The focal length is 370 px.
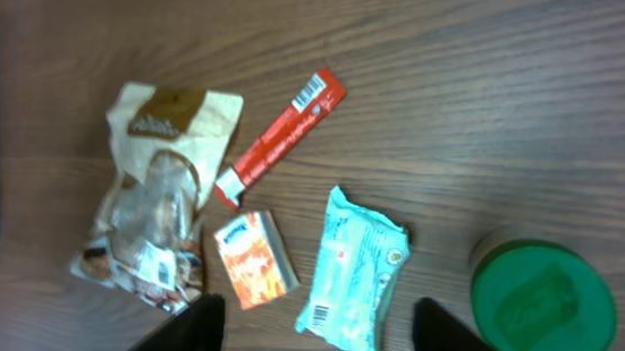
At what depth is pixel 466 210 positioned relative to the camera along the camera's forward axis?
278 millimetres

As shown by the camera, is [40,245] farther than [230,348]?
Yes

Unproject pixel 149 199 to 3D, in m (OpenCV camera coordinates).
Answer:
(-0.167, 0.025, 0.380)

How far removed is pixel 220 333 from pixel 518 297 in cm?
16.5

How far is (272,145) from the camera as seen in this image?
334mm

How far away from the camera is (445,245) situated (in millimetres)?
284

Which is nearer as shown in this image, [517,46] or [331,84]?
[517,46]

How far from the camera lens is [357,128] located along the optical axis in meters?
0.31

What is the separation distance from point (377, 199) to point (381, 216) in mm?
28

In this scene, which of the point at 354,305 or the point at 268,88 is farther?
the point at 268,88

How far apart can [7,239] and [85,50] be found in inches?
11.39

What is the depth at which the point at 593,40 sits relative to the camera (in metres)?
0.25

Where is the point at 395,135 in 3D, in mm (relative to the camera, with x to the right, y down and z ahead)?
(68, -33, 300)

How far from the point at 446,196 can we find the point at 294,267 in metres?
0.15

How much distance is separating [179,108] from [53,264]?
0.940ft

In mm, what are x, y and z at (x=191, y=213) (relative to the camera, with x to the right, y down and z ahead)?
(-120, 38, 366)

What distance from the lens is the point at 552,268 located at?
184 millimetres

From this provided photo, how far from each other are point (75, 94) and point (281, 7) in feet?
0.96

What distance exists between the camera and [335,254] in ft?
0.96

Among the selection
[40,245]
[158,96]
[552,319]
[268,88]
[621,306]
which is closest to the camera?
[552,319]

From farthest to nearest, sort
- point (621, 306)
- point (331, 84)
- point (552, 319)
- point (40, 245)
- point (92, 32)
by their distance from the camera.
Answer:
point (40, 245)
point (92, 32)
point (331, 84)
point (621, 306)
point (552, 319)

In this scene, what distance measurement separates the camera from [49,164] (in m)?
0.47

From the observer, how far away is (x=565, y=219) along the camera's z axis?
25.2cm
